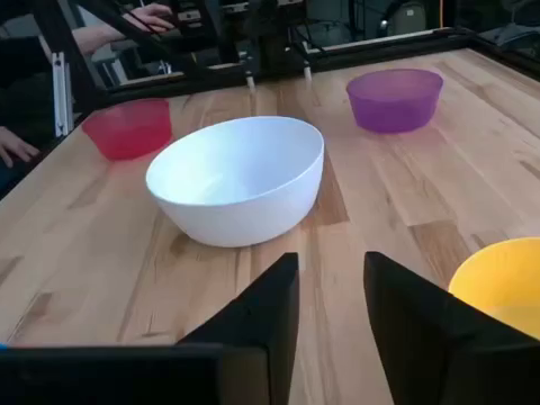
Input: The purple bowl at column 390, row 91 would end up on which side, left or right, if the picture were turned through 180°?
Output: left
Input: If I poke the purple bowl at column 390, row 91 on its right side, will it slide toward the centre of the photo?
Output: yes
